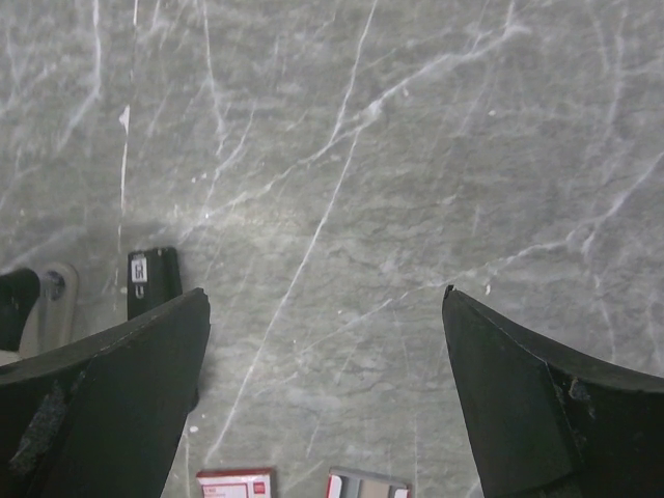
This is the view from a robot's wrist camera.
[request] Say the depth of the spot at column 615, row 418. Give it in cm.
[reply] Somewhere near 5.6 centimeters.
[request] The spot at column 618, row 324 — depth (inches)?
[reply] That's 13.4 inches.
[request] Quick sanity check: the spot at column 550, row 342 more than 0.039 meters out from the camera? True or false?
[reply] True.
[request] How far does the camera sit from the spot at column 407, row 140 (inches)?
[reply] 14.1 inches or so.
